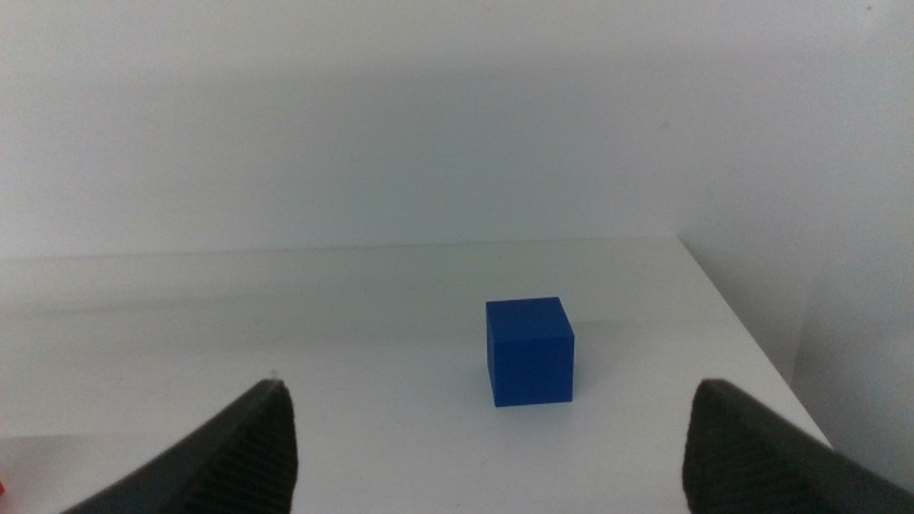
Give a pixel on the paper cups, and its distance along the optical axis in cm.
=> not in this picture
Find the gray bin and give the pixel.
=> not visible
